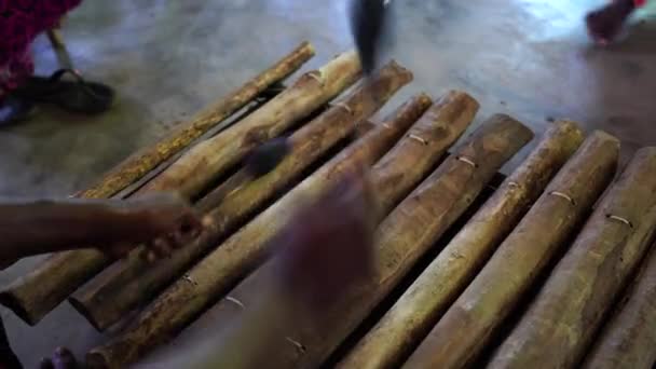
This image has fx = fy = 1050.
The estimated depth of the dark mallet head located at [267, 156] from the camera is 1.64m.
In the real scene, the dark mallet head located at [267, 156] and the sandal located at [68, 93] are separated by 0.86m, point to point.
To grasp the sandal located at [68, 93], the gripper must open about 0.09m.
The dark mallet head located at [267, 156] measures 0.04m across.
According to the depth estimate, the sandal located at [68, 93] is 2.33m from the camera.
